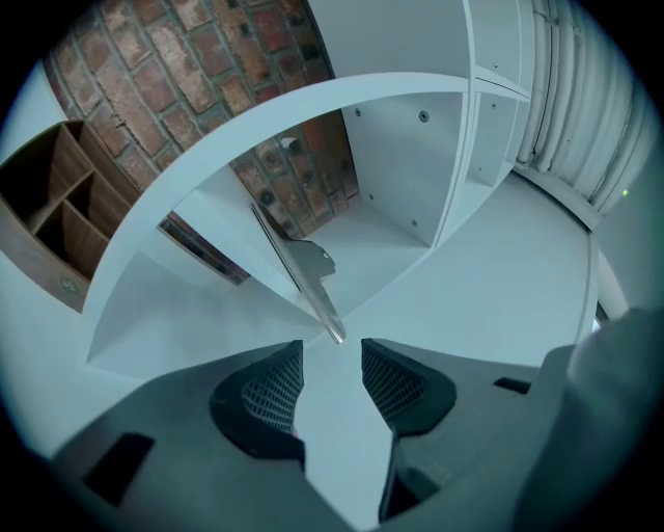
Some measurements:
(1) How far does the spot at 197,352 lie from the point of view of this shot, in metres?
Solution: 0.243 m.
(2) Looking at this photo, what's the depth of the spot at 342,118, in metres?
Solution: 0.301 m.
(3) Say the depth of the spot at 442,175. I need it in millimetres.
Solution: 168 mm.
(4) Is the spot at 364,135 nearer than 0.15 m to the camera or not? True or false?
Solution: False.
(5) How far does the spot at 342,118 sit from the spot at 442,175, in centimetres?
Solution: 29.7 cm.
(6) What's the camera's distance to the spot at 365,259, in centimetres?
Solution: 30.8 cm.
